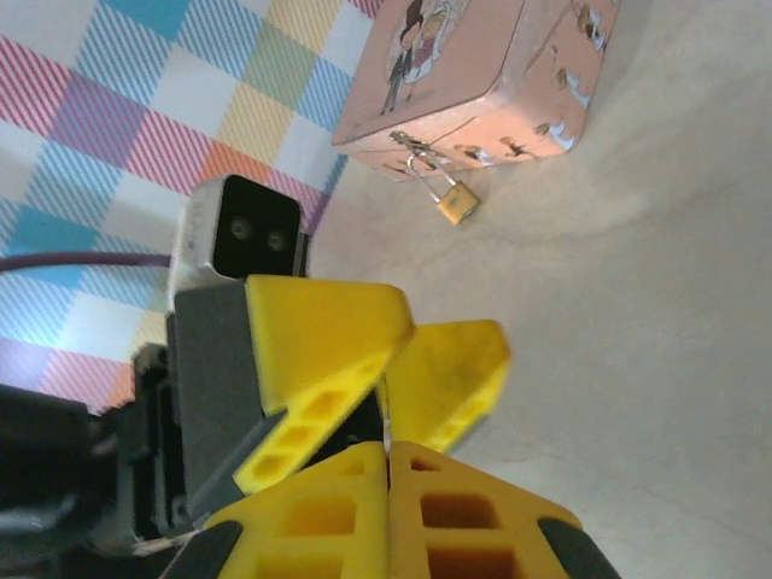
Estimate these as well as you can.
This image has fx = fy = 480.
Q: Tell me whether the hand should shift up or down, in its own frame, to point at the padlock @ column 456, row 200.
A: Down.
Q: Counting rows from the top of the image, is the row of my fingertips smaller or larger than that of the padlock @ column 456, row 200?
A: Larger.
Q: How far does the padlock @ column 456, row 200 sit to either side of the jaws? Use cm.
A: 6 centimeters to the right.
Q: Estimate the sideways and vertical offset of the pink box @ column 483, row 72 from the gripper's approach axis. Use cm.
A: 6 centimeters to the right, 6 centimeters up.
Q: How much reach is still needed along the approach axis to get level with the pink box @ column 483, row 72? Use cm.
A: 28 centimeters.
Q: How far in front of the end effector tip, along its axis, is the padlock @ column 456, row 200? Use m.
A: 0.33 meters.
